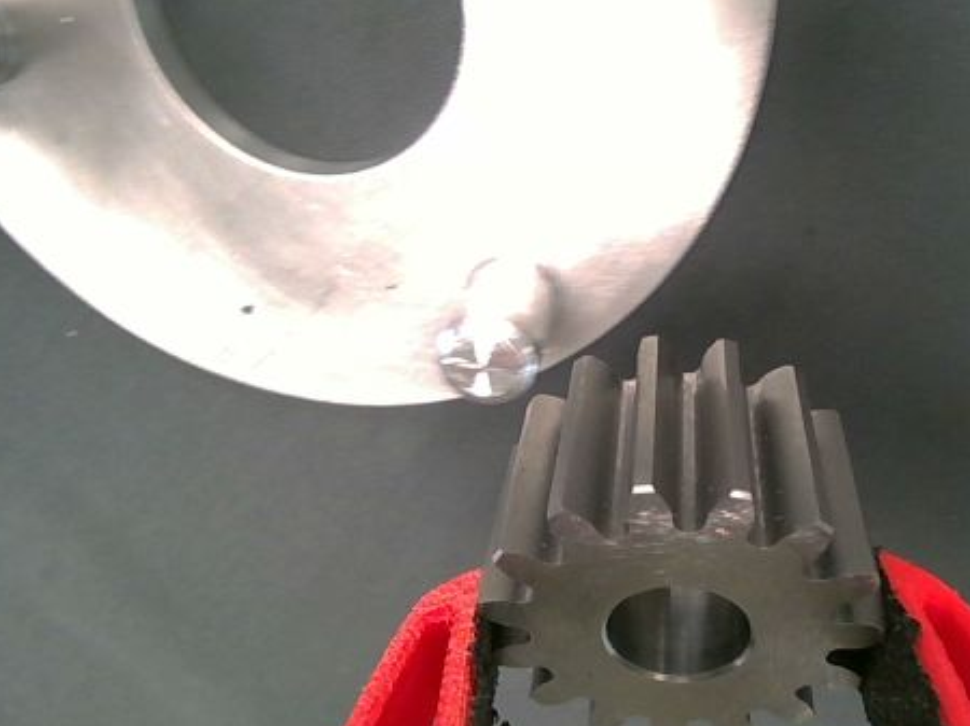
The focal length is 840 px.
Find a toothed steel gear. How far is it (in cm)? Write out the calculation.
Location: (677, 578)
Edge pixels: (494, 538), (865, 538)
Apparent size = 865 - 494 = 371 px
True size ≈ 3.7 cm
Distance = focal length × true size / apparent size = 840 × 3.7 / 371 = 8.4 cm
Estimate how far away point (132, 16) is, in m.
0.127
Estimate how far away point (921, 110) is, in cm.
12.8
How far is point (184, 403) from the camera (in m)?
0.170
